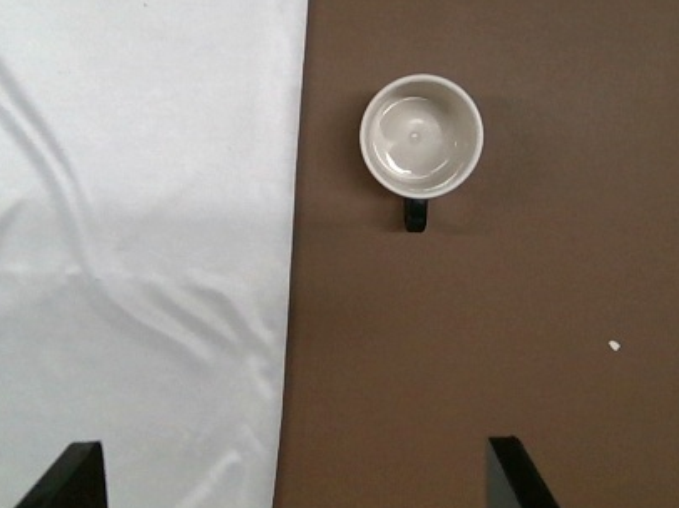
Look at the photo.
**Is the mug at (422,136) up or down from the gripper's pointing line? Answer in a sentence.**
Move up.

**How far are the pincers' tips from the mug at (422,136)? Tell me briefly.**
My estimate: 17.3 inches.

